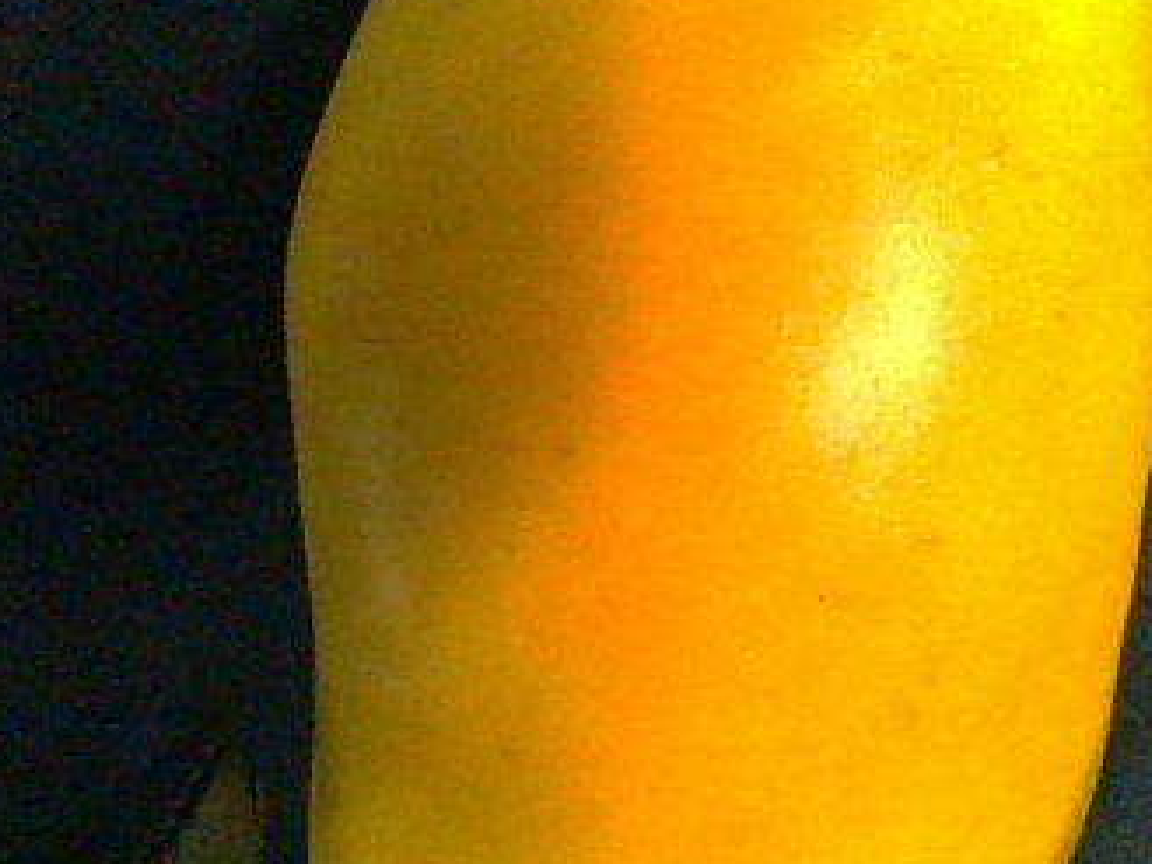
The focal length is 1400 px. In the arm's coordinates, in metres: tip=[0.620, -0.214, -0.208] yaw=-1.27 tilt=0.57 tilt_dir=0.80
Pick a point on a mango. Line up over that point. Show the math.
Mango: pixel (740, 435)
Going straight down, the gripper lands at: (762, 725)
Offset right in the picture ≈ 0.004 m
Offset up in the picture ≈ 0.022 m
Picture right, in the arm's axes = (cos(yaw), sin(yaw)) = (cos(-1.27), sin(-1.27)) = (0.296, -0.955)
Picture up, in the arm's axes = (-sin(yaw), cos(yaw)) = (0.955, 0.296)
Move = offset right × picture right + offset up × picture up = 0.004 × (0.296, -0.955) + 0.022 × (0.955, 0.296) = (0.022, 0.003) m
Goal = tip + move = (0.620, -0.214) + (0.022, 0.003) = (0.642, -0.211) m
Distance to move = √(0.022² + 0.003²) = 0.022 m
Lined up to begin with (within 0.02 m)? 0.022 ≥ 0.02, so no
